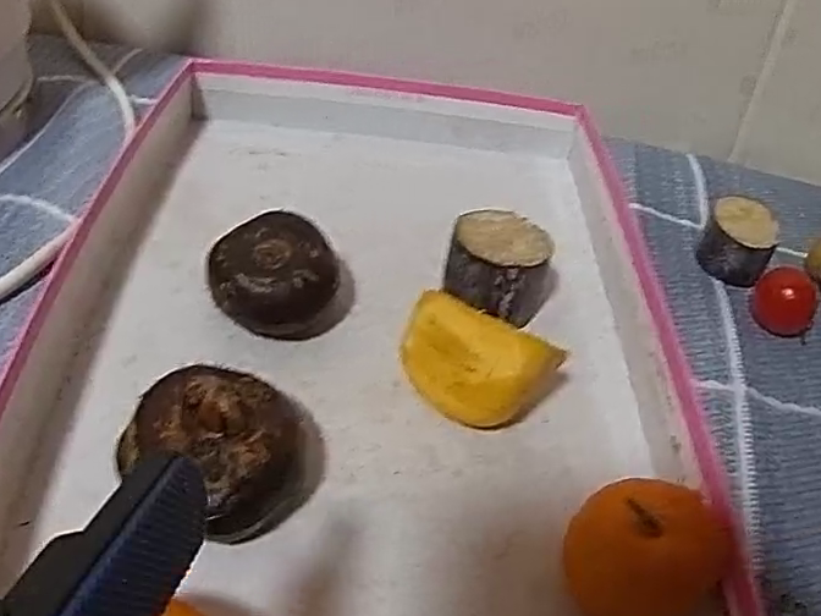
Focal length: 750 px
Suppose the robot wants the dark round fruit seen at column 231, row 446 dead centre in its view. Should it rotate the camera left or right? left
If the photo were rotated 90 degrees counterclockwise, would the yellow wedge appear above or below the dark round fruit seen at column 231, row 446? above
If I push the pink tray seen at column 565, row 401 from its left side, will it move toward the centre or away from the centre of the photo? away from the centre
